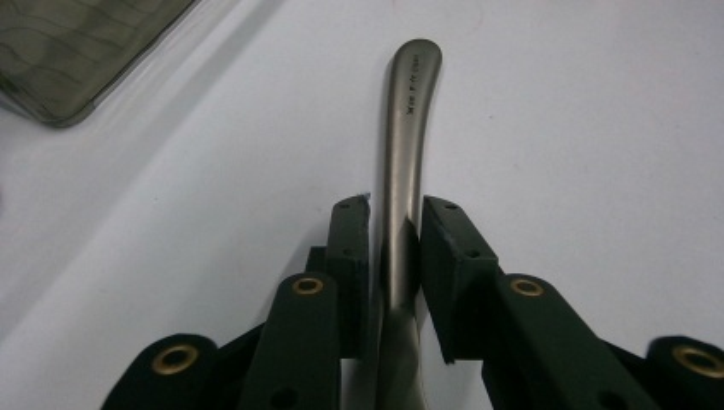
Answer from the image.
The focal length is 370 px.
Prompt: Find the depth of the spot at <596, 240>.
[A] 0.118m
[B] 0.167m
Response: [A]

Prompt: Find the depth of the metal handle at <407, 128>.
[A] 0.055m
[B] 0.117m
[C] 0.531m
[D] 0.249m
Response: [B]

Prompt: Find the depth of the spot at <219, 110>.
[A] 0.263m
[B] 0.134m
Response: [B]

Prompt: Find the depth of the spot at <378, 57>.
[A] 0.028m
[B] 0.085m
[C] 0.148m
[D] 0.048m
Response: [C]

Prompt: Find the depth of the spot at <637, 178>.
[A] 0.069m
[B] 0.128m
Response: [B]

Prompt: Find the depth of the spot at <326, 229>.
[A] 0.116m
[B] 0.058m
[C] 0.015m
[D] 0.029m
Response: [A]

